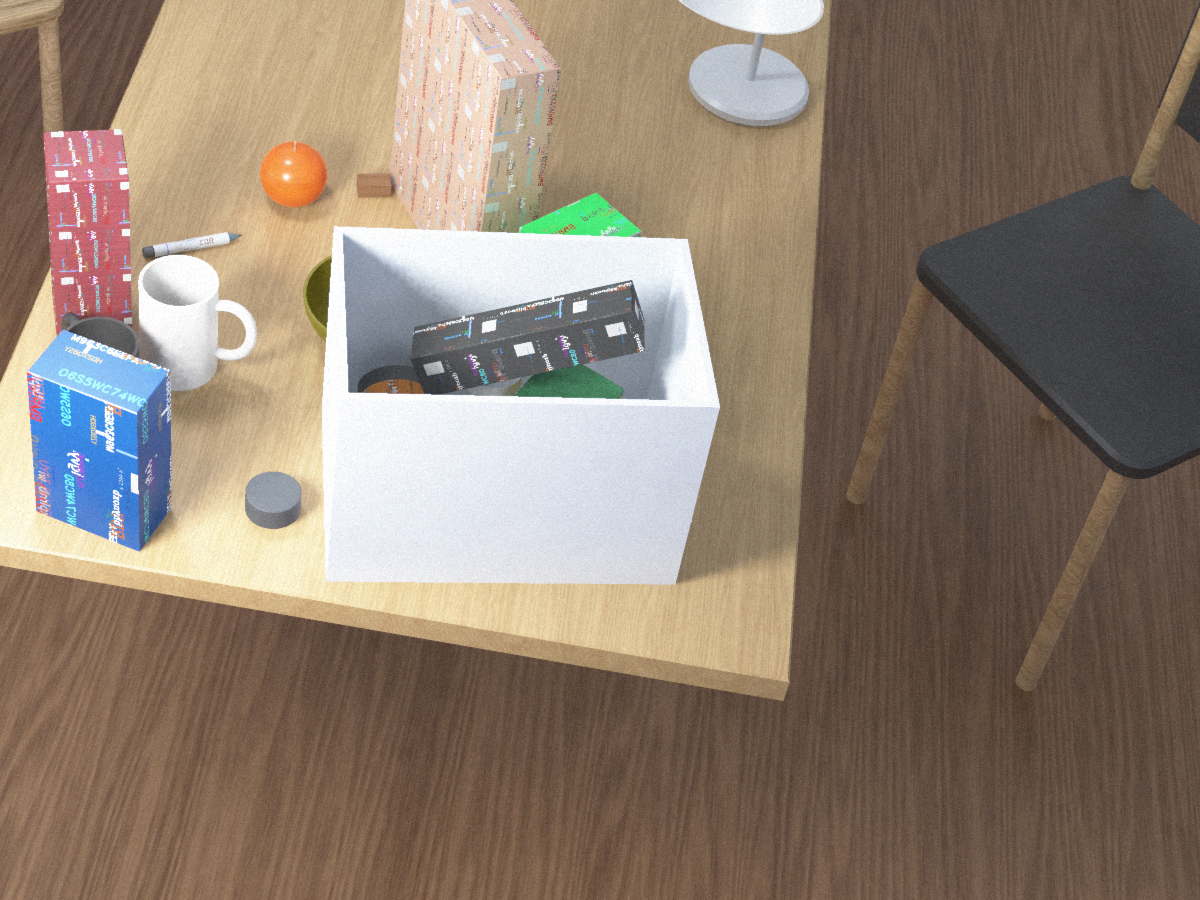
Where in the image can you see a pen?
(188,244)

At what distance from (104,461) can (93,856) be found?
3.251 feet

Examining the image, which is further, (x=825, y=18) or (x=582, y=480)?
(x=825, y=18)

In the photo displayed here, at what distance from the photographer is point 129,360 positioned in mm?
1779

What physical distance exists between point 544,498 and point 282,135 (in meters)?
0.633

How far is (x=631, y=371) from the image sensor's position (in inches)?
78.63

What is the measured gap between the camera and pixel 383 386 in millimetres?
1906

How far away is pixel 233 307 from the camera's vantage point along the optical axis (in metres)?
1.953

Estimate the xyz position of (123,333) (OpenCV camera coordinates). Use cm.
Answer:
(-41.5, -10.2, 193.5)

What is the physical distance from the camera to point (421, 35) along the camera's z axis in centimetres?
205.7

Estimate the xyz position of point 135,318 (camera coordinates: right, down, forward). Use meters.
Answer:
(-0.429, -0.121, 2.050)

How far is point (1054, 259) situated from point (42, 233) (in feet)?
4.962

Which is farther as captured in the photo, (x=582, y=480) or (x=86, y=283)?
(x=86, y=283)

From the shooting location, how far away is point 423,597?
187.0 cm

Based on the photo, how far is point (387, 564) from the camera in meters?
1.860

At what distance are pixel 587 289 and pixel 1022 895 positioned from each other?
4.226 ft

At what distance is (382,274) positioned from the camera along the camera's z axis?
188.0cm

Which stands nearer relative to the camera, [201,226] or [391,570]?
[391,570]
